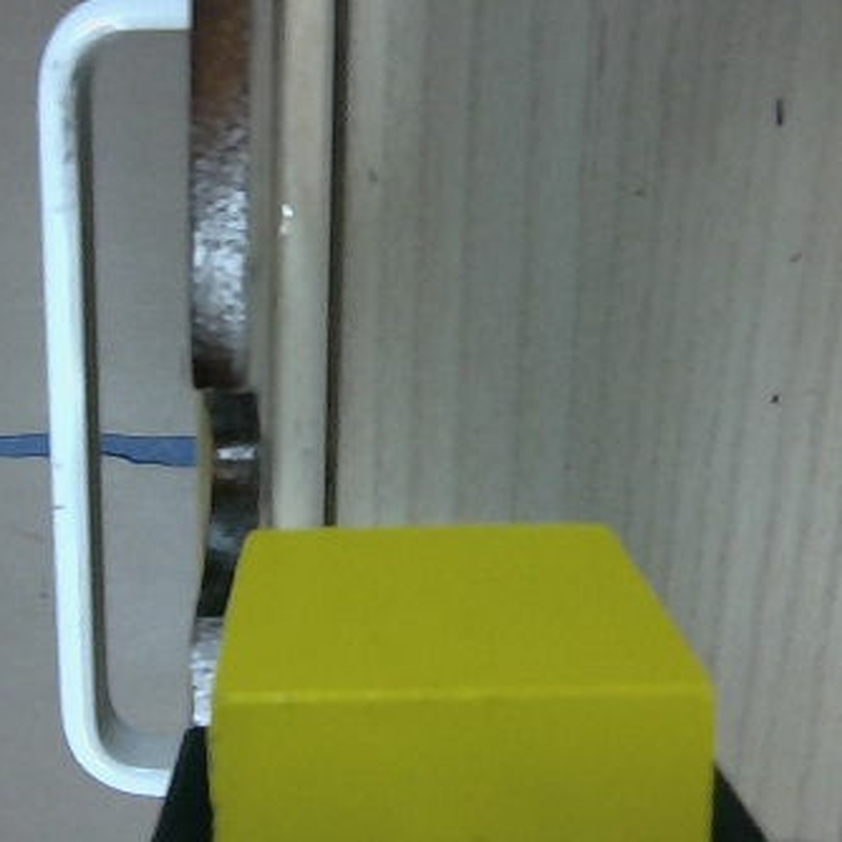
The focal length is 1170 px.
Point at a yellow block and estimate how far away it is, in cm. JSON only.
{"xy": [465, 729], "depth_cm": 11.6}
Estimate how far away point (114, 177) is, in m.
0.372
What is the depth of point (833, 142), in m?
0.250
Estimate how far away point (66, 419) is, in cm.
23.4
